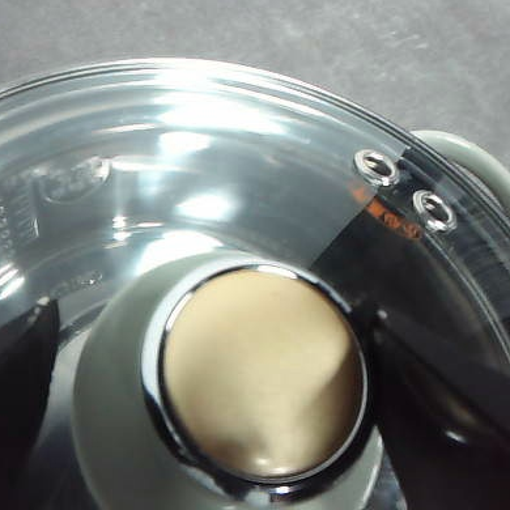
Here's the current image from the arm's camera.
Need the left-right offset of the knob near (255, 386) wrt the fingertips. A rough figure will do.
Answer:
1 cm right
